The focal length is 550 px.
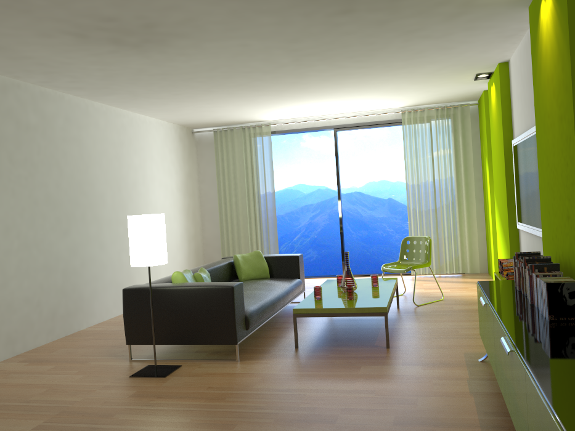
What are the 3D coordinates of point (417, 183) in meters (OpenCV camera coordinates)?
(2.01, -0.49, 8.41)

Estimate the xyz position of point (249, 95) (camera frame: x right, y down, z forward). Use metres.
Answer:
(-0.47, -1.50, 6.81)

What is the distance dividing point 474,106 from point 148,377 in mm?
6363

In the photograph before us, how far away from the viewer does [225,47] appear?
468cm

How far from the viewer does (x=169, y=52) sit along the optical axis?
4730 mm

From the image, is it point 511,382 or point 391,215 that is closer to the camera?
point 511,382

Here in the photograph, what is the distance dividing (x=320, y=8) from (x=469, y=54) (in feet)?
7.29

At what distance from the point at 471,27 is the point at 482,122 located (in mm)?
3559

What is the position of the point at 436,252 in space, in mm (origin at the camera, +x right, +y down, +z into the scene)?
(2284, 564, 8379)

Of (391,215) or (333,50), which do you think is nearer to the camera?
(333,50)

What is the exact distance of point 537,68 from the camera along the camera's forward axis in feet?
13.0

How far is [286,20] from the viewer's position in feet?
13.4

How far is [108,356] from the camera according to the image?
4.92 metres

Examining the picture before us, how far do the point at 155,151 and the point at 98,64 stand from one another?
10.1 ft

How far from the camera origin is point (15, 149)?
5.29 metres

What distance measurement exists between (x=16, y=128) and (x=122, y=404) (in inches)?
122

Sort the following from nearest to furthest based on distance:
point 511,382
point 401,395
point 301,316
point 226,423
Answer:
1. point 511,382
2. point 226,423
3. point 401,395
4. point 301,316

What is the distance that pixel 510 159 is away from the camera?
587 cm

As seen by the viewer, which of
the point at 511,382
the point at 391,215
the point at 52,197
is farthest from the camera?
the point at 391,215

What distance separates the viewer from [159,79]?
5678 millimetres

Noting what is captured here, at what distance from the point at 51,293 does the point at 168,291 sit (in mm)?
1834

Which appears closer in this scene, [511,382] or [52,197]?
[511,382]

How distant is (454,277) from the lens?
26.7 ft
